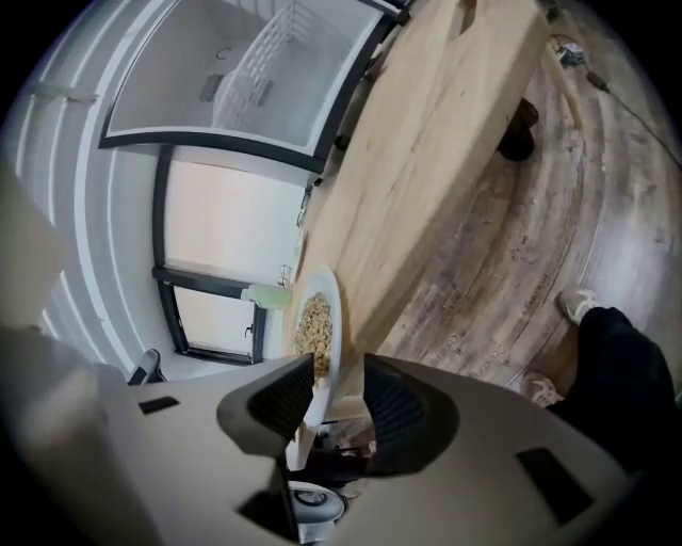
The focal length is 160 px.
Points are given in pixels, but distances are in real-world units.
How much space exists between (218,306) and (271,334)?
1.600 feet

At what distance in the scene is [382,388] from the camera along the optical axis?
0.076 metres

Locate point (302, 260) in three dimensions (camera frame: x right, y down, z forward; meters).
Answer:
(-0.096, -0.039, 0.381)

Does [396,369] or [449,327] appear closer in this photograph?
[396,369]

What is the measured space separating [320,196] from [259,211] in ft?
2.379

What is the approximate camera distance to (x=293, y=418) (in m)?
0.075

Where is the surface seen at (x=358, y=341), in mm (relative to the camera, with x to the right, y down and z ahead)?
(11, 42, 99)

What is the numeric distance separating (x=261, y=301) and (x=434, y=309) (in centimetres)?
85.1

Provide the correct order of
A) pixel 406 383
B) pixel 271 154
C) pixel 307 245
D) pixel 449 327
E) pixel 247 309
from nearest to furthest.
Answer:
pixel 406 383 → pixel 271 154 → pixel 307 245 → pixel 449 327 → pixel 247 309

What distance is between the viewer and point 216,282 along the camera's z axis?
0.954 metres

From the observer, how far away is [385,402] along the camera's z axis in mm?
72

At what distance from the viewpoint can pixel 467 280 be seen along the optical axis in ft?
2.224

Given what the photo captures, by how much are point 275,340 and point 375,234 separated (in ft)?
4.942

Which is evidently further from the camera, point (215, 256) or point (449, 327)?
point (215, 256)

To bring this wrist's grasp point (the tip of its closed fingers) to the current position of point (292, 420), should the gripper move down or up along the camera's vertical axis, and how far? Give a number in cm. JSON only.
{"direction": "down", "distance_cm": 3.1}

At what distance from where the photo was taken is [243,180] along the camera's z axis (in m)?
0.773

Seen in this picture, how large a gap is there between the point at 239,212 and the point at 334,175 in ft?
2.861

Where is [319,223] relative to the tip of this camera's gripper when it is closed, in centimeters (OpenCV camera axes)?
(-3.5, -15.2, 18.2)

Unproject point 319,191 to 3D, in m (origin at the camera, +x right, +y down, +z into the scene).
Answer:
(-0.059, -0.224, 0.392)

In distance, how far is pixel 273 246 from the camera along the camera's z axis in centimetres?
100.5

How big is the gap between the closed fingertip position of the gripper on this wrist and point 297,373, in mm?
31

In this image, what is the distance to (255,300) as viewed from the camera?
425mm

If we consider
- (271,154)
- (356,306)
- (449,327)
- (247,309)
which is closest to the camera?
(356,306)

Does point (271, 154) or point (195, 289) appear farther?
point (195, 289)

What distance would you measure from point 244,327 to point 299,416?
4.714 feet

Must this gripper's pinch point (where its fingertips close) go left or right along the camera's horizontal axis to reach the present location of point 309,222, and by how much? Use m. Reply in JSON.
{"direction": "left", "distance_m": 0.080}

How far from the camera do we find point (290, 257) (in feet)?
3.502
